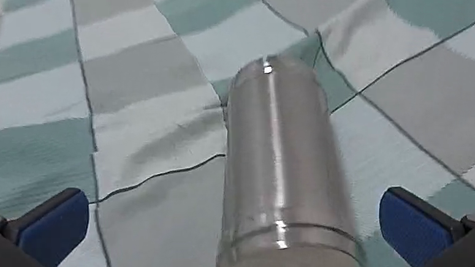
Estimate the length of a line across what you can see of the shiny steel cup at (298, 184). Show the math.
Actual size ≈ 5.6 cm
Edge pixels: (224, 194), (345, 179)
Size in the image = √((345 − 224)² + (194 − 179)²) = 122 px
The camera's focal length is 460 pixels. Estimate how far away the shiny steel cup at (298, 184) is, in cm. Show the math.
Depth = focal length × actual size ÷ size in the image = 460 × 5.6 ÷ 122 = 21.1 cm
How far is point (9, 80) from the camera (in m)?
0.41
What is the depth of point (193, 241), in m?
0.23
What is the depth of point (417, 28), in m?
0.39
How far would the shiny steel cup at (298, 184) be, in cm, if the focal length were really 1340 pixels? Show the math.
Depth = focal length × actual size ÷ size in the image = 1340 × 5.6 ÷ 122 = 61.5 cm
